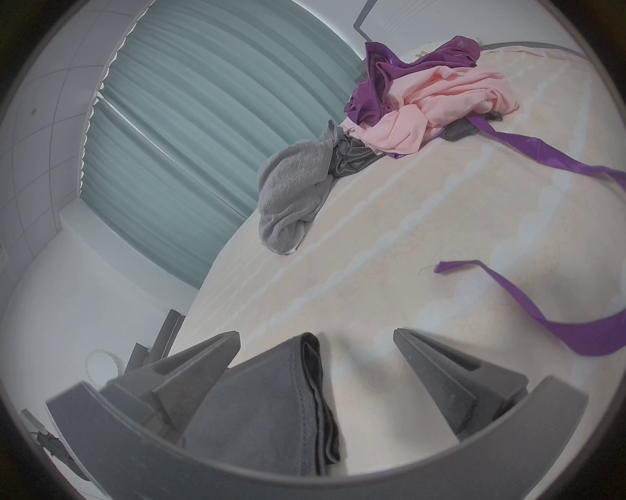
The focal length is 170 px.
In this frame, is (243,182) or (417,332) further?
(243,182)

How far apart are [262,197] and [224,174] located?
1.386 meters

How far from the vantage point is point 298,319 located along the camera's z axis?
0.532 feet

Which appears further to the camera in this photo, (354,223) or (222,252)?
(222,252)

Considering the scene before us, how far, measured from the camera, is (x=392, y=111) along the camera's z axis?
0.572 ft

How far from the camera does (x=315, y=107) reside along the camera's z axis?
1062mm

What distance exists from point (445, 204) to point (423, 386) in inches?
5.07

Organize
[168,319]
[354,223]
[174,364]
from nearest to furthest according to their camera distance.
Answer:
[174,364], [354,223], [168,319]

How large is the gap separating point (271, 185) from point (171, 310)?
261.6cm

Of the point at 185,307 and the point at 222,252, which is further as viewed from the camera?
the point at 185,307

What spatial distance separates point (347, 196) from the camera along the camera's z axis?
0.246m

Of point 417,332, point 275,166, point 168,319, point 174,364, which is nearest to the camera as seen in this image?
point 174,364

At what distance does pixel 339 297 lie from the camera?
0.143 m

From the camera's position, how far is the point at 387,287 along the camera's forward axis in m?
0.115

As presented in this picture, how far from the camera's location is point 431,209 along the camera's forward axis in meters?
0.122

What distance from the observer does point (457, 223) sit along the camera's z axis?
0.320ft

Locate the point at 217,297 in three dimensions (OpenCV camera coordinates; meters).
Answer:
(-0.301, 0.150, 0.483)

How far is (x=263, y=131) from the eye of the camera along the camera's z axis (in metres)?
1.142

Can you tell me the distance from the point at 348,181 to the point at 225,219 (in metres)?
1.642

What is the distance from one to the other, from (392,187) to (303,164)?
0.579ft

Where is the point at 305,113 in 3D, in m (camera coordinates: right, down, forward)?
(-0.059, -1.055, 1.085)

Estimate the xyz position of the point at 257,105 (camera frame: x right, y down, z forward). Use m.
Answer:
(-0.423, -1.111, 1.012)

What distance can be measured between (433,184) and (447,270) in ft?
0.307
